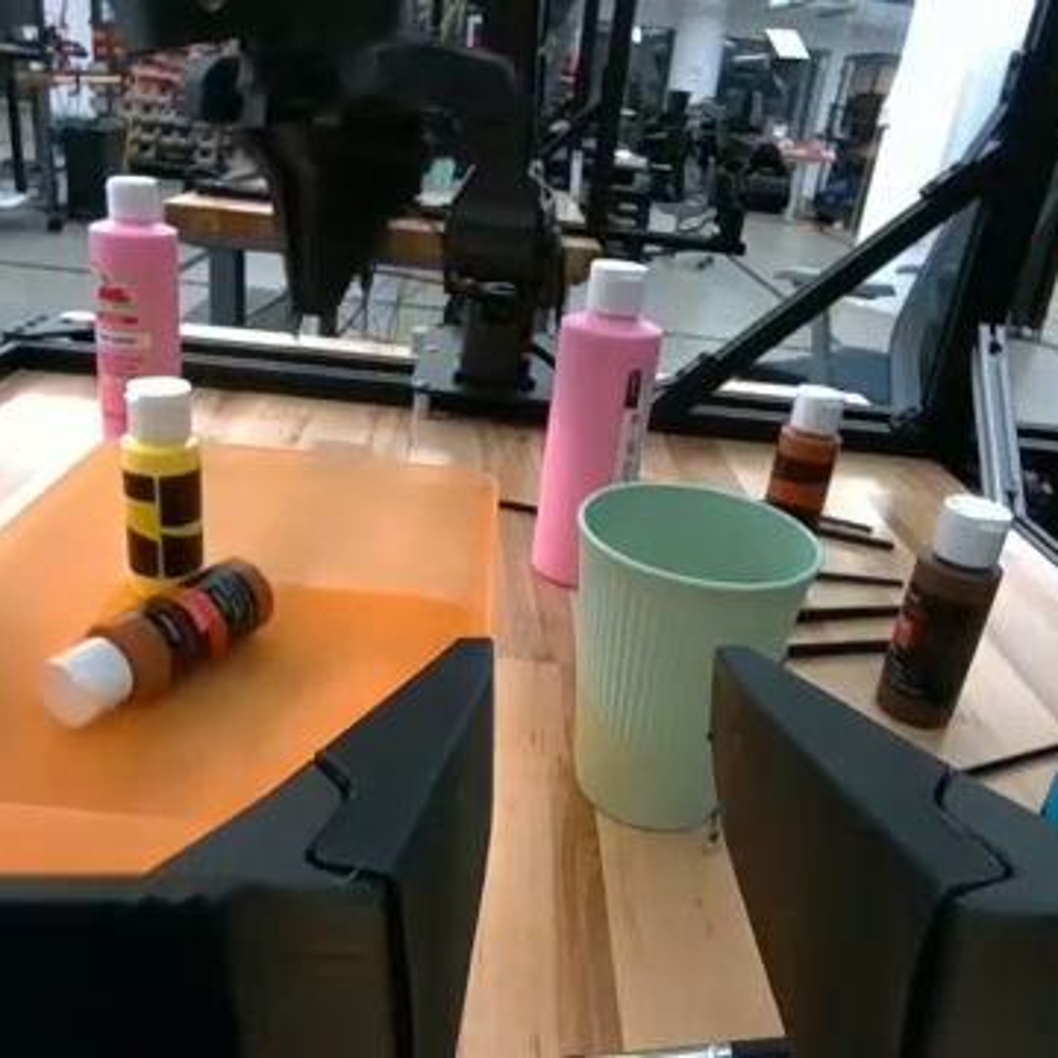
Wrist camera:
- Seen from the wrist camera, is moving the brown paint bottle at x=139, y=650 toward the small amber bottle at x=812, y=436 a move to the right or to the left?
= right
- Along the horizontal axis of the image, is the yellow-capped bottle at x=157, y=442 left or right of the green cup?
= left
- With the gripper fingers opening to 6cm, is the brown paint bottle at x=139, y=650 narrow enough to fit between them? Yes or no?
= yes
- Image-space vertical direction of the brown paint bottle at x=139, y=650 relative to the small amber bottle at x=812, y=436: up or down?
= down
